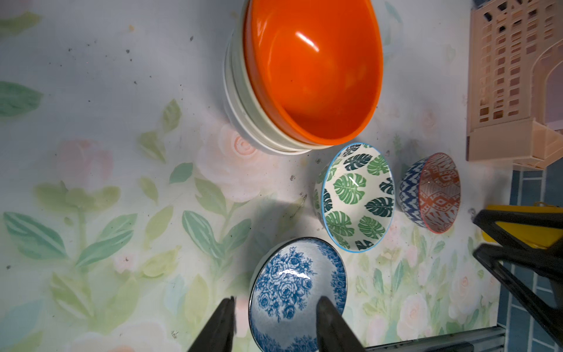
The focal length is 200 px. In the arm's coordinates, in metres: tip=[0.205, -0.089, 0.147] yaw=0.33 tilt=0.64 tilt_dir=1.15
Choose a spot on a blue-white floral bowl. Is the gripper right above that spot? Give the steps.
Blue-white floral bowl: pixel (297, 292)
Where the gripper would land: (220, 234)
Offset right in the image ≈ 0.090 m
Offset up in the image ≈ -0.075 m
Image right, in the arm's axes = (cos(yaw), sin(yaw)) = (cos(0.33), sin(0.33)) = (0.946, 0.324)
Image up, in the arm's axes = (-sin(yaw), cos(yaw)) = (-0.324, 0.946)
Move = offset right × image right + offset up × image up = 0.090 × (0.946, 0.324) + (-0.075) × (-0.324, 0.946) = (0.109, -0.042) m
New position = tip + move = (0.205, -0.089) + (0.109, -0.042) = (0.314, -0.131) m
Distance to move = √(0.109² + (-0.042)²) = 0.117 m
Lined up (within 0.02 m)? 0.117 ≥ 0.02, so no
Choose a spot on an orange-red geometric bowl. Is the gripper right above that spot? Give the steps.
Orange-red geometric bowl: pixel (437, 194)
Where the gripper would land: (220, 234)
Offset right in the image ≈ 0.371 m
Offset up in the image ≈ 0.034 m
Image right, in the arm's axes = (cos(yaw), sin(yaw)) = (cos(0.33), sin(0.33)) = (0.946, 0.324)
Image up, in the arm's axes = (-sin(yaw), cos(yaw)) = (-0.324, 0.946)
Move = offset right × image right + offset up × image up = 0.371 × (0.946, 0.324) + 0.034 × (-0.324, 0.946) = (0.340, 0.152) m
New position = tip + move = (0.205, -0.089) + (0.340, 0.152) = (0.545, 0.063) m
Distance to move = √(0.340² + 0.152²) = 0.372 m
Lined up (within 0.02 m)? 0.372 ≥ 0.02, so no
